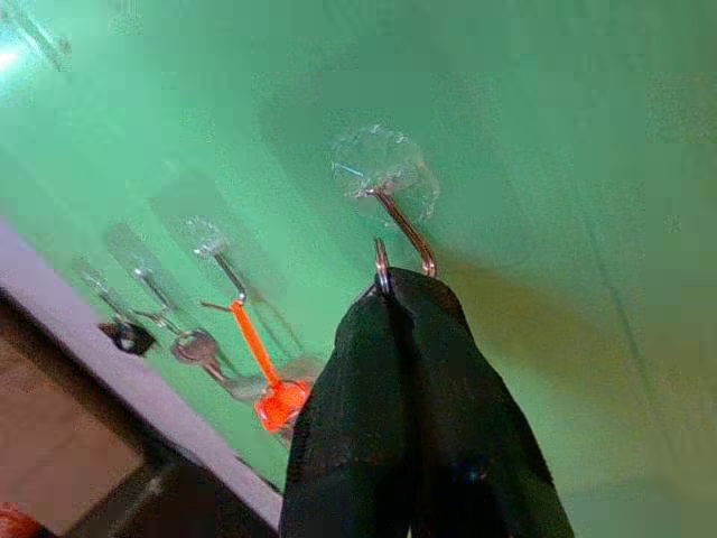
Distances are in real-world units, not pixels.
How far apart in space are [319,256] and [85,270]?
20.1cm

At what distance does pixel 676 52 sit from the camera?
60 mm

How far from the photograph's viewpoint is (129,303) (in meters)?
0.26

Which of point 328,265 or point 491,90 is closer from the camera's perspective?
point 491,90

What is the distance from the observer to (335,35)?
0.08 metres

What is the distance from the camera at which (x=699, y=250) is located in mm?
75

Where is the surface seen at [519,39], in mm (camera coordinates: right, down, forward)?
(24, -34, 68)

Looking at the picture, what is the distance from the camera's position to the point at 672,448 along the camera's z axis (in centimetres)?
10.9

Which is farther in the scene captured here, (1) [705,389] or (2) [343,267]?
(2) [343,267]

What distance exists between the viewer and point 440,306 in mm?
86

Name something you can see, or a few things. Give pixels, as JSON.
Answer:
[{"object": "metal key ring", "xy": [381, 267]}]

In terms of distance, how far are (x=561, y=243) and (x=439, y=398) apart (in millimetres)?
42

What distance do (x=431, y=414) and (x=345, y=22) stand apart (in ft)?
0.22

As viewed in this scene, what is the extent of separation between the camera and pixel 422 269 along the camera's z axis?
0.354ft

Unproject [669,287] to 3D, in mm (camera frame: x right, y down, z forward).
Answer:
(57, 4, 82)

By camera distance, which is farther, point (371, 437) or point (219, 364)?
point (219, 364)

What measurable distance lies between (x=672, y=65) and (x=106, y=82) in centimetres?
13.3

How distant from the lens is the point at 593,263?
8.6 centimetres
